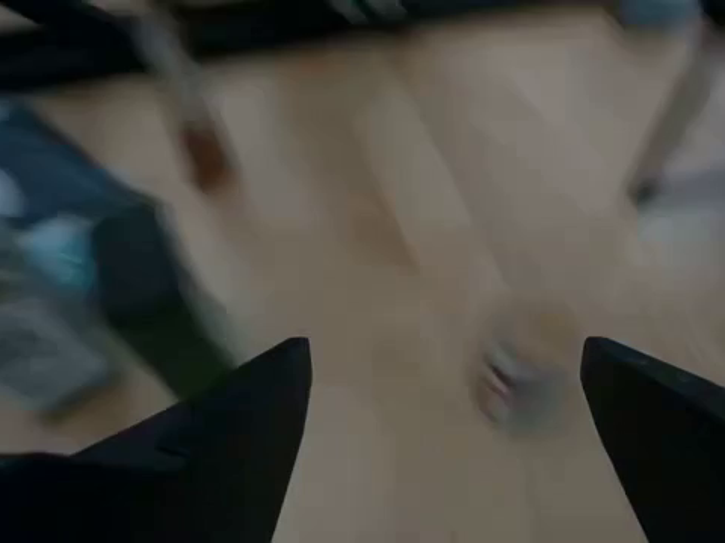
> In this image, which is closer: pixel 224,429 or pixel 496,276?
pixel 224,429
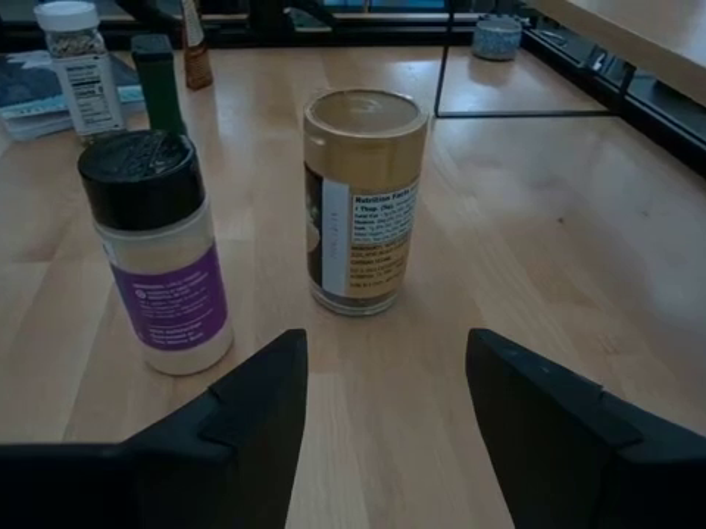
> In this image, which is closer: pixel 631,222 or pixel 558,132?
pixel 631,222
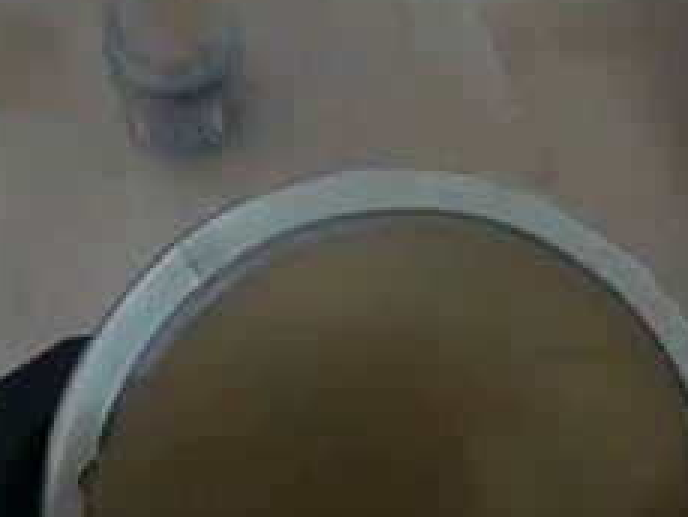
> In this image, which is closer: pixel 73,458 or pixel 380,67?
pixel 73,458
